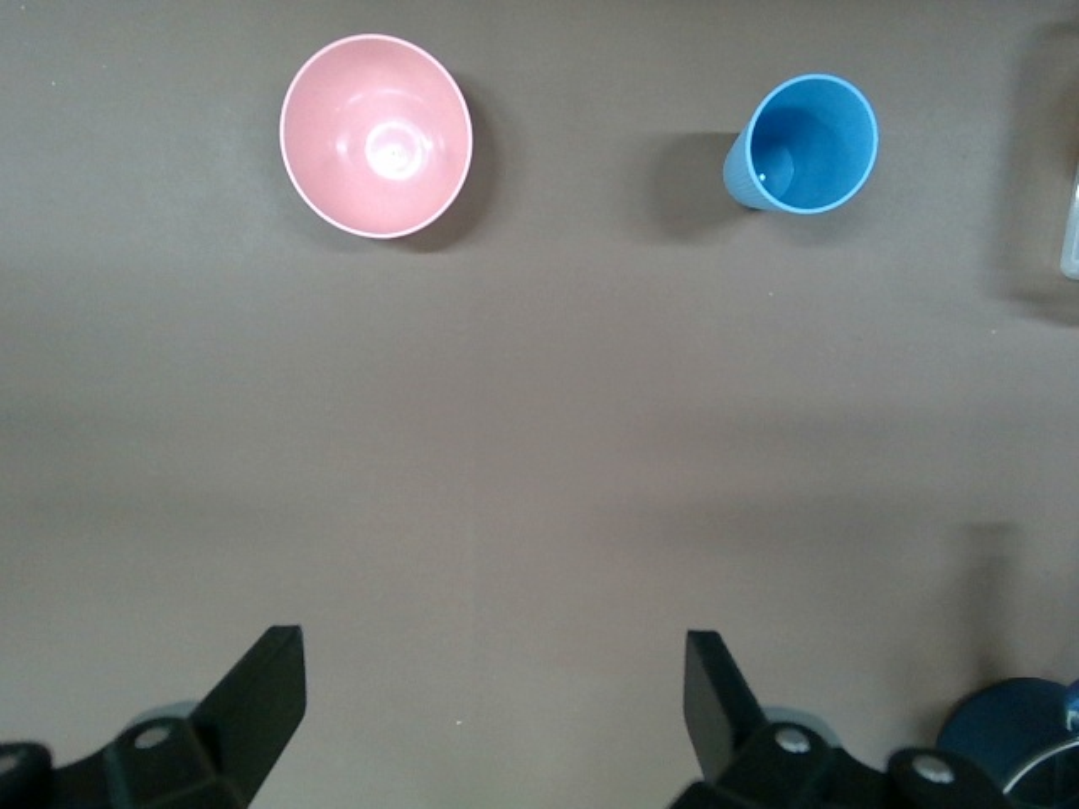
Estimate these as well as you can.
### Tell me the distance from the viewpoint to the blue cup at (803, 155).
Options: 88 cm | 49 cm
49 cm

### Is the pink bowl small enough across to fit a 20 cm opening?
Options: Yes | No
Yes

